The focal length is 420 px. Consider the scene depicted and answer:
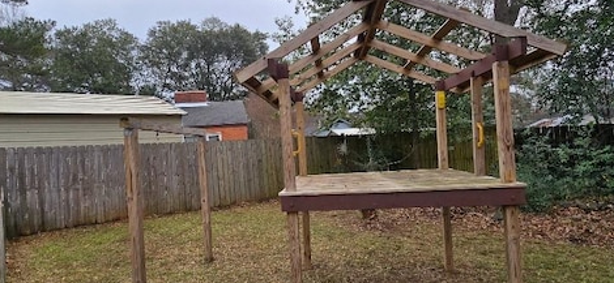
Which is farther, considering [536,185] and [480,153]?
[536,185]

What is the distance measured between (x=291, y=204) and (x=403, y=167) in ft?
26.9

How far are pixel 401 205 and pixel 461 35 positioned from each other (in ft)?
22.7

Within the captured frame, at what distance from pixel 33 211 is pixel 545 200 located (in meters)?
8.90

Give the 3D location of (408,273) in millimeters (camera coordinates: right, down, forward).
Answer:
(1091, 1431, 4603)

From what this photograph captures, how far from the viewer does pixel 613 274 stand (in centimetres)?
442

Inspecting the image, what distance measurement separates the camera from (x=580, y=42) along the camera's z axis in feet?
27.9

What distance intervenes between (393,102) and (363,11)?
6.36 m

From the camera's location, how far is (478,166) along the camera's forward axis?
4166 millimetres

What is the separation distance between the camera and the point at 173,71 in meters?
30.5

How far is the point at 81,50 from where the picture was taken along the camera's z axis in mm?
24706

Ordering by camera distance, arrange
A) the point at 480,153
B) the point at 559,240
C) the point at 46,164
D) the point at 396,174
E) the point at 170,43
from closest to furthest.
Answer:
the point at 480,153 → the point at 396,174 → the point at 559,240 → the point at 46,164 → the point at 170,43

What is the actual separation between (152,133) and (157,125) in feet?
26.9

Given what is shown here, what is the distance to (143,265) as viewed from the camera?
332 cm

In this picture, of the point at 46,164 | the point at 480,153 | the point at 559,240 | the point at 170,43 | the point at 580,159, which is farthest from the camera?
the point at 170,43

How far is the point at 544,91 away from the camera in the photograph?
9556 mm

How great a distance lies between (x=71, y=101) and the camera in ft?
34.2

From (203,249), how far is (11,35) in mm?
11370

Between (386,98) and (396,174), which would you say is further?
(386,98)

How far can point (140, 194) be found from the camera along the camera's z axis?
3289mm

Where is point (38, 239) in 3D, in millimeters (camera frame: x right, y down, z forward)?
(-4311, 1573, 6583)

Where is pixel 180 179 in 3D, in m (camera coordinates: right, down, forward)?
(-2.73, 0.82, 9.00)

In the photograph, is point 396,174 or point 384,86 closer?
point 396,174
